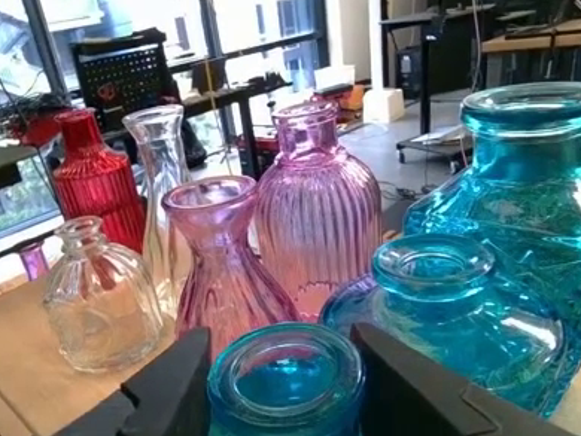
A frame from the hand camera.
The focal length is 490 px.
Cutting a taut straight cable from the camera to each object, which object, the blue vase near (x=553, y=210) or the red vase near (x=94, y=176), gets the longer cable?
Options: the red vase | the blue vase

the red vase

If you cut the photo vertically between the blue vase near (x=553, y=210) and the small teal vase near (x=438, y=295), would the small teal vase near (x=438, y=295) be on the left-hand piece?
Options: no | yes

yes

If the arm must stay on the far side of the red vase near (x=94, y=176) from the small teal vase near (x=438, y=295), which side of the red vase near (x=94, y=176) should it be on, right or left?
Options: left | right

left

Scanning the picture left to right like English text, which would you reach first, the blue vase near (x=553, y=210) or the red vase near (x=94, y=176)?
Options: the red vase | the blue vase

the red vase

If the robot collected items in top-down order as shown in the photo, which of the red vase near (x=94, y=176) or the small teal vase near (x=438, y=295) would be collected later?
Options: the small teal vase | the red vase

the small teal vase

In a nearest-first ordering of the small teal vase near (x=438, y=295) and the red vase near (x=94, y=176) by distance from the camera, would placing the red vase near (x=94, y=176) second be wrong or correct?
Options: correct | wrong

correct

